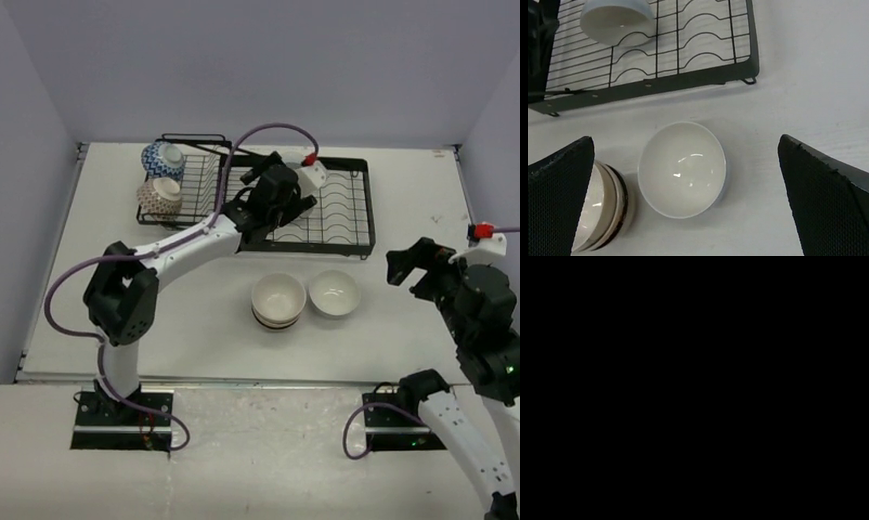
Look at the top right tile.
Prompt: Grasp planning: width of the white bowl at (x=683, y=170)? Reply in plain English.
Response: Around 11.8 centimetres, I'd say.

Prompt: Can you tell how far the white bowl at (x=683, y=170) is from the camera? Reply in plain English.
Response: 44.2 centimetres or so.

